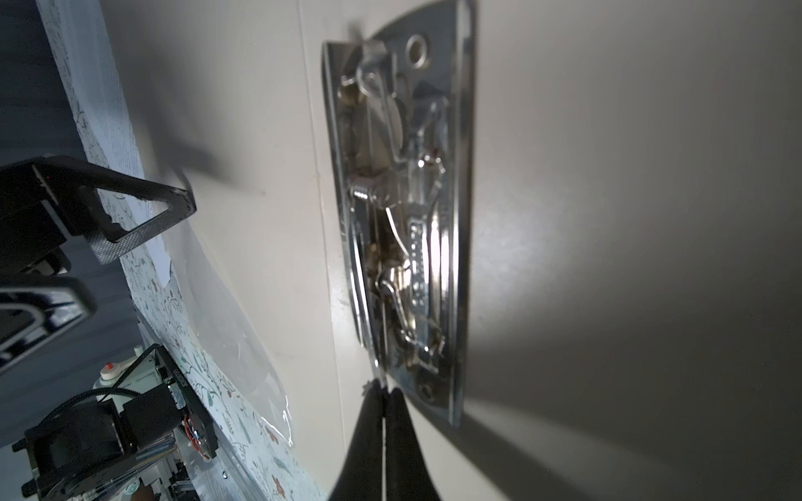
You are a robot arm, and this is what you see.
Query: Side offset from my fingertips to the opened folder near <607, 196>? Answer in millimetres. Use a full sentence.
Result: Measured left/right from the fingertips, the opened folder near <607, 196> sits 39 millimetres right.
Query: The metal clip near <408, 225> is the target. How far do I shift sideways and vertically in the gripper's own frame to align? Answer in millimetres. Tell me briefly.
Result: You'd move 7 millimetres right and 58 millimetres up.
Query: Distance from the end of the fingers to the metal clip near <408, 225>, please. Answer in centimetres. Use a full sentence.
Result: The metal clip near <408, 225> is located 5.9 centimetres from the end effector's fingertips.
